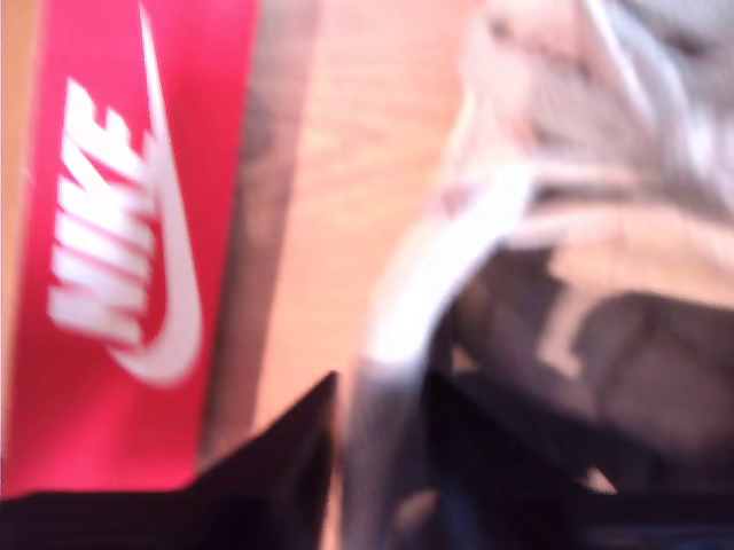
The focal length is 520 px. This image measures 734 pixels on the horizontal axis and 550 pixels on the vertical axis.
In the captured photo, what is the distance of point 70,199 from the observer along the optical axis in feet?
0.469

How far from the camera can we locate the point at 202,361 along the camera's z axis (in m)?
0.200

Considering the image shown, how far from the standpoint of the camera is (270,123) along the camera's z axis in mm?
214

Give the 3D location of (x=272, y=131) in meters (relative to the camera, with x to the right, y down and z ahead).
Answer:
(-0.041, -0.059, 0.214)

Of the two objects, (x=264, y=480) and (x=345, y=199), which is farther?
(x=345, y=199)

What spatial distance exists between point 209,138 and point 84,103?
49 mm

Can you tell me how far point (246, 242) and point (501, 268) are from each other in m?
0.112

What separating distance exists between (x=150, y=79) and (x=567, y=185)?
12.8 cm

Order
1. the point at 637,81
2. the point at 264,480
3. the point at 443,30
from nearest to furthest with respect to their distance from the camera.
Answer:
the point at 264,480
the point at 637,81
the point at 443,30

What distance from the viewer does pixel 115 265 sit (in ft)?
0.518

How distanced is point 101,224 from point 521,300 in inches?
4.84

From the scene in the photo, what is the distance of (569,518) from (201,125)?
170mm

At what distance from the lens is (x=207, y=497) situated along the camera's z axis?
0.188 ft

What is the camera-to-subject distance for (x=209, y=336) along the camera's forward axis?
201mm

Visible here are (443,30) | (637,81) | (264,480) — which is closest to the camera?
(264,480)

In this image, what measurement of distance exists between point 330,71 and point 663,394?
159mm

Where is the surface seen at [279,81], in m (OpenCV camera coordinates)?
(-0.038, -0.079, 0.212)

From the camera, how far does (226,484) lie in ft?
0.260

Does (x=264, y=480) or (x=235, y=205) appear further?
(x=235, y=205)

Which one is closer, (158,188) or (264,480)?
(264,480)

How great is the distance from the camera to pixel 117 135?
15.3cm

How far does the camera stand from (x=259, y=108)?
0.708 feet

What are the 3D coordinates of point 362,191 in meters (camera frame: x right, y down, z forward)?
(-0.004, -0.031, 0.197)
